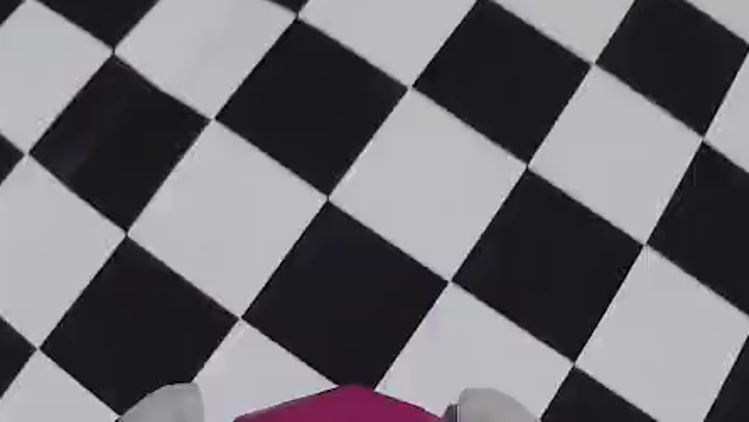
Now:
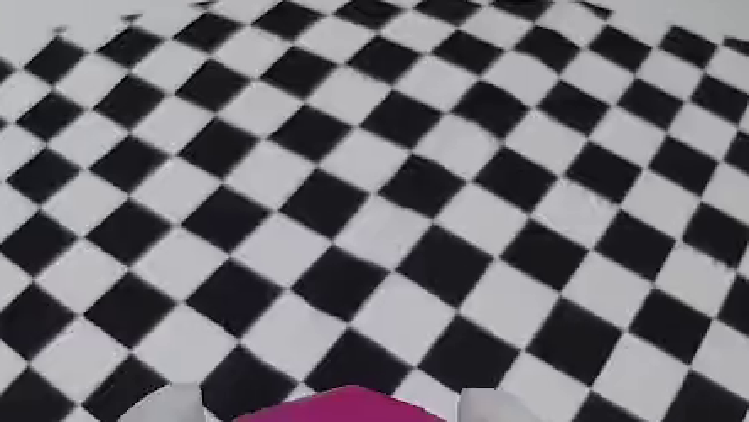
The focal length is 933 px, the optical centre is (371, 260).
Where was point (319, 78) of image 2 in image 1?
out of view
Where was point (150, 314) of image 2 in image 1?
out of view
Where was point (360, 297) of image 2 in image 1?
out of view
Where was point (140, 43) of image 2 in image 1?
out of view
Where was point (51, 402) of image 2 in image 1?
out of view
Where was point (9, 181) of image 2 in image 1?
out of view
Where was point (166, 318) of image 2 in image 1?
[5, 28]
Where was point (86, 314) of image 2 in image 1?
out of view
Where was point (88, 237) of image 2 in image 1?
out of view
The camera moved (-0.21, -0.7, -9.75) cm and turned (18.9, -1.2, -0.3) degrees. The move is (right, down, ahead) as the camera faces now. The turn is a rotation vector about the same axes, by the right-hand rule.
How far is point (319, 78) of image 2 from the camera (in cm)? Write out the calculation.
Same point in image 1: out of view, so can't triangulate
Depth by eye: about 29.4 cm
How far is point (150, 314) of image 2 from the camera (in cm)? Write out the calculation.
Same point in image 1: out of view, so can't triangulate
Depth by eye: about 23.7 cm
